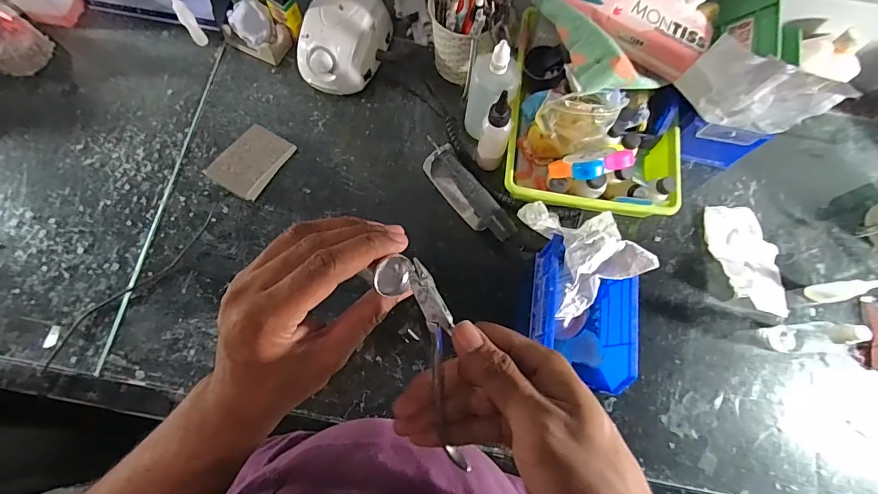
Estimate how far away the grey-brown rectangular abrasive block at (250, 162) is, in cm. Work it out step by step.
Edge pixels: (273, 133), (226, 189)
Actual span ~ 10.1 cm
Apparent span = sqrt((273 - 226)**2 + (189 - 133)**2) = 73 px
Focal length ~ 420 px
Depth = focal length * actual span / apparent span = 420 * 10.1 / 73 = 58.1 cm
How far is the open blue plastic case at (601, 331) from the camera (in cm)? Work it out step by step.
Edge pixels: (556, 235), (619, 394)
Actual span ~ 20.6 cm
Apparent span = sqrt((619 - 556)**2 + (394 - 235)**2) = 171 px
Depth = focal length * actual span / apparent span = 420 * 20.6 / 171 = 50.6 cm
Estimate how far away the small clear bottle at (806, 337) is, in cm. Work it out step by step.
Edge pixels: (761, 340), (871, 332)
Actual span ~ 13.0 cm
Apparent span = sqrt((871 - 761)**2 + (340 - 332)**2) = 110 px
Depth = focal length * actual span / apparent span = 420 * 13.0 / 110 = 49.6 cm
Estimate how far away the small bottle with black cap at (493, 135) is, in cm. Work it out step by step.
Edge pixels: (506, 90), (486, 171)
Actual span ~ 10.4 cm
Apparent span = sqrt((506 - 486)**2 + (171 - 90)**2) = 83 px
Depth = focal length * actual span / apparent span = 420 * 10.4 / 83 = 52.6 cm
